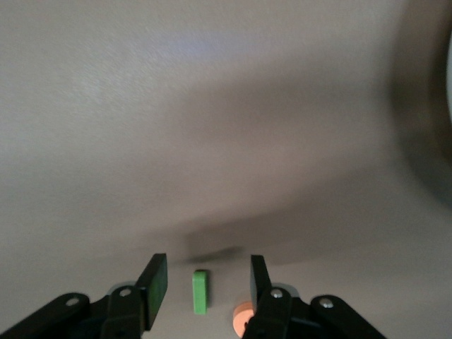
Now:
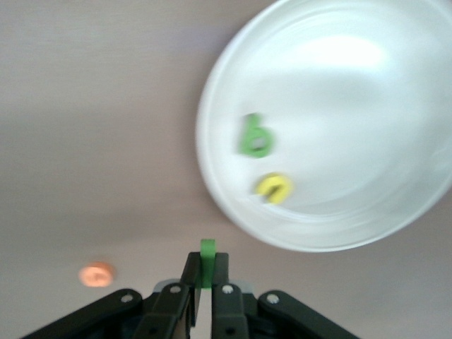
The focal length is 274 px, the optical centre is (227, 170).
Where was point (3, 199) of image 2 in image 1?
[123, 228]
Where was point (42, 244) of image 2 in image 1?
[174, 285]
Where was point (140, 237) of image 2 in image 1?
[315, 258]
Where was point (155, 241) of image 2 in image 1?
[335, 260]
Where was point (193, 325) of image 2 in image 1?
on the gripper
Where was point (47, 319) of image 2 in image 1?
out of view
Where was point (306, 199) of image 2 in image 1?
out of view
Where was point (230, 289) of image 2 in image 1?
on the gripper
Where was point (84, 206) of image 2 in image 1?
[234, 223]
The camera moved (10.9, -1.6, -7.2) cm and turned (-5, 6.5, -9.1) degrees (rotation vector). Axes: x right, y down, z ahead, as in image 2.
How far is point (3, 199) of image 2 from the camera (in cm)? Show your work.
In image 1: (123, 228)
Lens distortion: small
With the camera's turn undone = (123, 228) rotated by (5, -6.5, 9.1) degrees = (81, 186)
Disparity in x = 81 − 3 = 78 px
Pixels from centre = 81 − 227 = -146 px
Depth = (focal length × move right − pixels from centre × move ahead) ÷ disparity = (274 × 10.9 − (-146) × (-7.2)) ÷ 78 = (2986.6 − 1051.2) ÷ 78 = 1935.4 ÷ 78 = 24.8 cm
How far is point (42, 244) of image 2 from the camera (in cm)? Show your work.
In image 1: (174, 285)
Lens distortion: small
With the camera's turn undone = (174, 285) rotated by (5, -6.5, 9.1) degrees = (127, 249)
Disparity in x = 127 − 42 = 85 px
Pixels from centre = 127 − 227 = -100 px
Depth = (focal length × move right − pixels from centre × move ahead) ÷ disparity = (274 × 10.9 − (-100) × (-7.2)) ÷ 85 = (2986.6 − 720) ÷ 85 = 2266.6 ÷ 85 = 26.7 cm
